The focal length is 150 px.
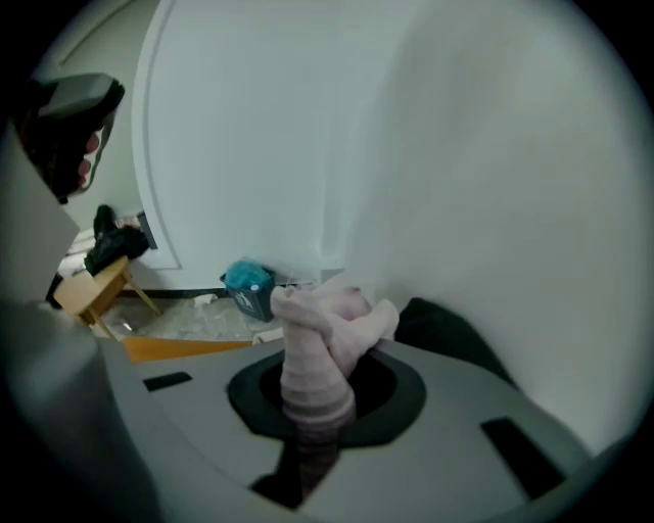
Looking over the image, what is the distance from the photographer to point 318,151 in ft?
1.977

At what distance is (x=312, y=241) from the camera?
0.848 metres

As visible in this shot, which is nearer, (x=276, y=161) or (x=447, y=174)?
(x=447, y=174)

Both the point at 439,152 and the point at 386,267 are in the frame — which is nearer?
the point at 439,152

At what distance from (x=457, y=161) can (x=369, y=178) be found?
0.261 m

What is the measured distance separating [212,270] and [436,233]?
1061 millimetres

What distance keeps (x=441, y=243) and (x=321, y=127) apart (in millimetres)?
663

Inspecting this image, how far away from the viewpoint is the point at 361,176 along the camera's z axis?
1.434ft

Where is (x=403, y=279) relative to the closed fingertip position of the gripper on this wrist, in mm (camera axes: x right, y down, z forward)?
(169, -6, 209)

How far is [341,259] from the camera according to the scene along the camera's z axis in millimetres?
711

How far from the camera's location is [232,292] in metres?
0.705

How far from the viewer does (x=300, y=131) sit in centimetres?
53.8

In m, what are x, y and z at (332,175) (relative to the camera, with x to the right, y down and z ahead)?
(0.016, -0.342, 0.595)

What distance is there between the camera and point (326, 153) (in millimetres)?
564

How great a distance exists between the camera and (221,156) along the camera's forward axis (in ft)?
1.693

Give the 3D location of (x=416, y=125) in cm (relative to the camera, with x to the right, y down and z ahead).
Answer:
(15.2, -23.1, 19.7)

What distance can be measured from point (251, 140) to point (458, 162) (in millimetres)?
713

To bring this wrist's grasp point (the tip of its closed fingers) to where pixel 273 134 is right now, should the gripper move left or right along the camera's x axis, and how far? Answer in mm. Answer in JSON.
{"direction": "left", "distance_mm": 223}

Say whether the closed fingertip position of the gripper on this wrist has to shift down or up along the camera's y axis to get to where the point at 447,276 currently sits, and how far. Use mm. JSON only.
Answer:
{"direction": "up", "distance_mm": 24}

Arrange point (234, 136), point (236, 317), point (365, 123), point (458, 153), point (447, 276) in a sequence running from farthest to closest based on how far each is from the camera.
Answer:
1. point (236, 317)
2. point (234, 136)
3. point (365, 123)
4. point (447, 276)
5. point (458, 153)

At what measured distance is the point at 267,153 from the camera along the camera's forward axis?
56.2 centimetres

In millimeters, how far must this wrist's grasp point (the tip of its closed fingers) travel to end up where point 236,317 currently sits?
889

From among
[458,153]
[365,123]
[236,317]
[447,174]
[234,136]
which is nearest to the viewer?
[458,153]

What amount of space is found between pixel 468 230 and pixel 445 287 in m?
0.096

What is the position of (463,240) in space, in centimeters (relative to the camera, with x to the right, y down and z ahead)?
(18.3, -2.3, 17.0)

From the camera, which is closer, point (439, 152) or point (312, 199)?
point (439, 152)

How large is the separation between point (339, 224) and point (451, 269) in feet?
1.746
